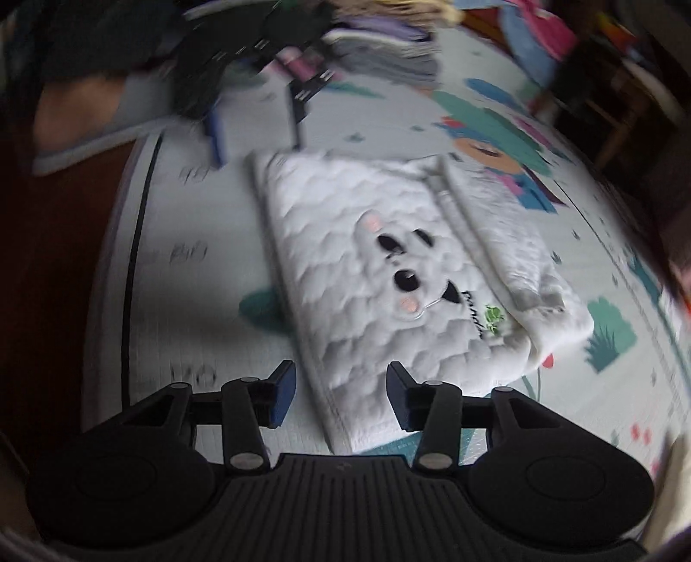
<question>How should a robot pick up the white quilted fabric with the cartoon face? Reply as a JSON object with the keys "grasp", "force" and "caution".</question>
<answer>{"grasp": "pinch an edge or corner of the fabric", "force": "gentle but firm enough not to slip", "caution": "lift slowly and avoid pinching the mat underneath"}</answer>
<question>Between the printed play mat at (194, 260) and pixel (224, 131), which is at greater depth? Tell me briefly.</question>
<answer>It's pixel (224, 131).</answer>
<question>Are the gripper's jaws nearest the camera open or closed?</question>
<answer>The jaws nearest the camera are open.</answer>
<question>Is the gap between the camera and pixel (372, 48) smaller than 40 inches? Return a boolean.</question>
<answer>true</answer>
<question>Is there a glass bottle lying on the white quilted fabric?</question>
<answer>No, there is no glass bottle on the white quilted fabric.</answer>
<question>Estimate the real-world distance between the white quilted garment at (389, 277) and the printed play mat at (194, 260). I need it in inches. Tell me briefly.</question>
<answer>I get 6.1 inches.</answer>
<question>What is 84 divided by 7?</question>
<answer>84 divided by 7 is 12.</answer>
